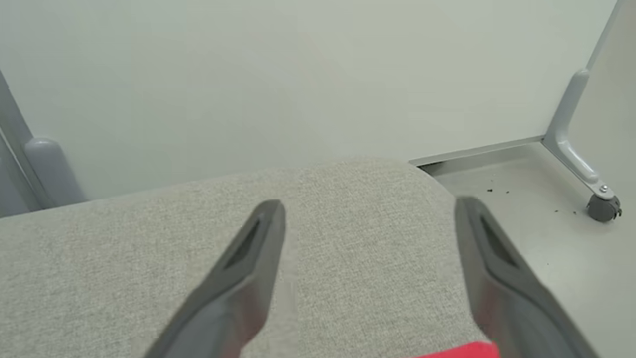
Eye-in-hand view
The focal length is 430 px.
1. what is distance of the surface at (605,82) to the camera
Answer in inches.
Depth: 51.4in.
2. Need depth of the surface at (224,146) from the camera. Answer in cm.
I'd estimate 68.3cm.
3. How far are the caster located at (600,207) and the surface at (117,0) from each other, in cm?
Just about 94.2cm.
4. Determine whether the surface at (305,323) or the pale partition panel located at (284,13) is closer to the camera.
The closer one is the surface at (305,323).
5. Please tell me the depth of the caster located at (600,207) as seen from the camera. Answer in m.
It's about 0.857m away.
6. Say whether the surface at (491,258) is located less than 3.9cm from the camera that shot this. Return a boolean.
False
